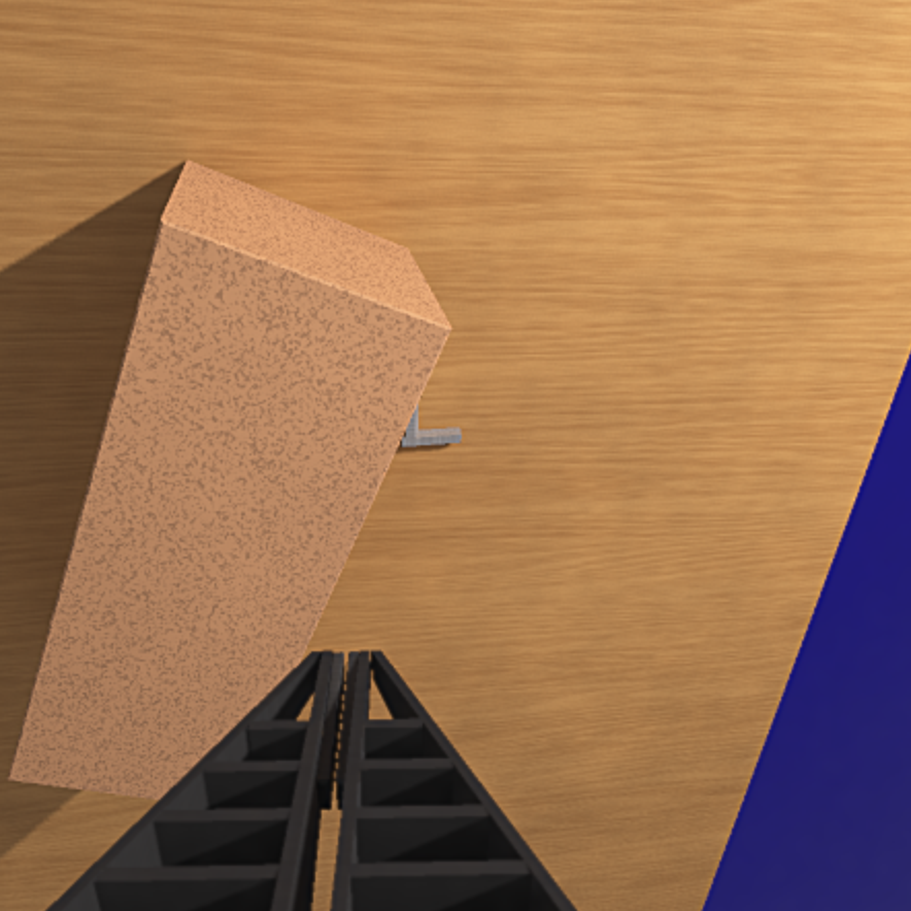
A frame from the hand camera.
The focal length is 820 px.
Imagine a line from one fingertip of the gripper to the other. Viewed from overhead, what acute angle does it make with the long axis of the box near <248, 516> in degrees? 67 deg.
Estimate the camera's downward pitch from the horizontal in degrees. 59 deg.
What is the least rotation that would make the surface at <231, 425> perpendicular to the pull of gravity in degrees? 0 deg.
